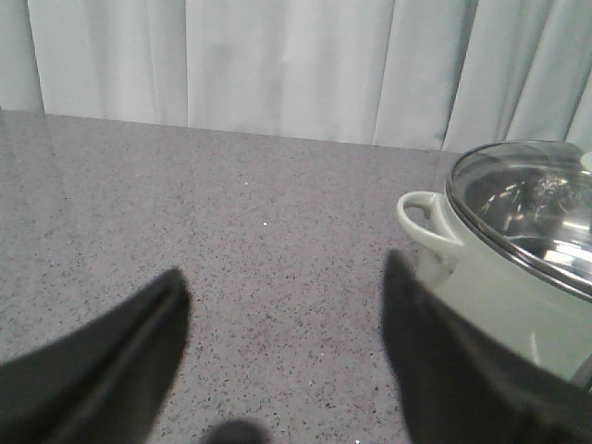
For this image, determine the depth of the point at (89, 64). Maybe 75.7 centimetres.
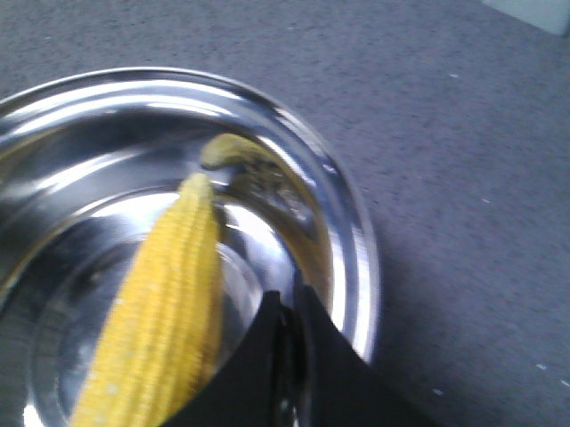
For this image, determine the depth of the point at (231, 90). Maybe 22.2 centimetres.
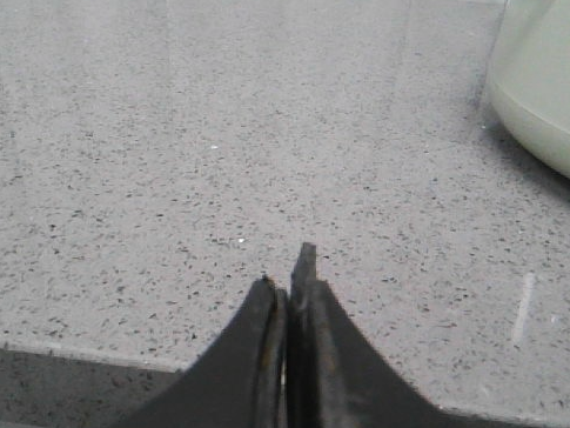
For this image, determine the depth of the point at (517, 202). Maybe 29.1 centimetres.
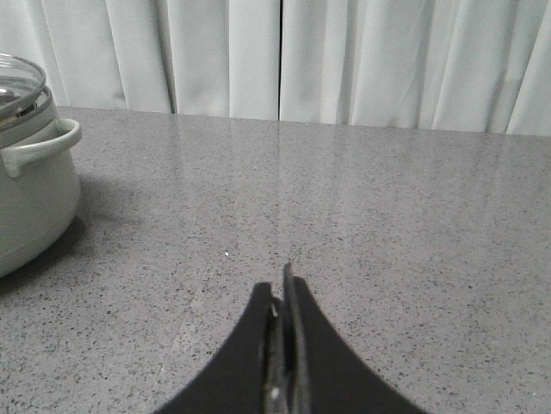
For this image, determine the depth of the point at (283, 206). Maybe 49.8 centimetres.
